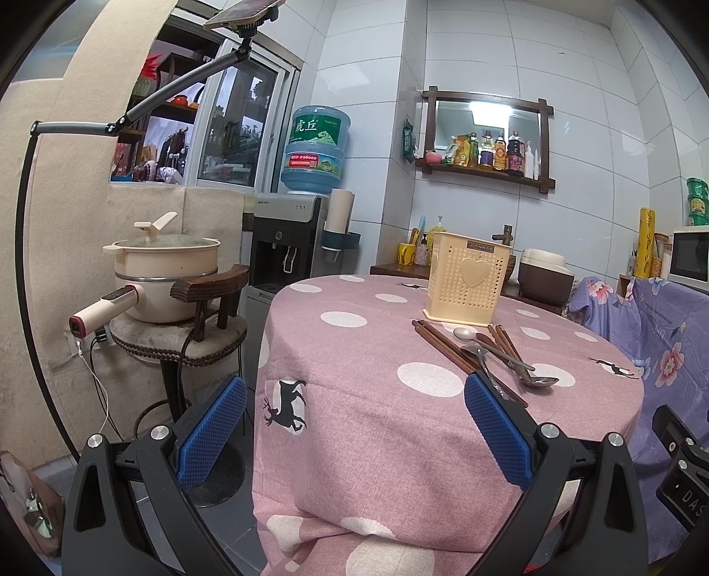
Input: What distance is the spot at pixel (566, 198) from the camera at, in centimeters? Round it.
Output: 104 centimeters
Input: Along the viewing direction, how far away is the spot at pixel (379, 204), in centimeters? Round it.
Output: 112 centimeters
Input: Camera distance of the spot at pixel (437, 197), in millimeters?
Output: 1370 millimeters
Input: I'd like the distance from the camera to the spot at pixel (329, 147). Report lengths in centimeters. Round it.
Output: 98 centimeters
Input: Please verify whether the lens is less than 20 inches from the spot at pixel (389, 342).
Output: Yes
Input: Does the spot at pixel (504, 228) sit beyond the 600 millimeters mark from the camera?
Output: Yes
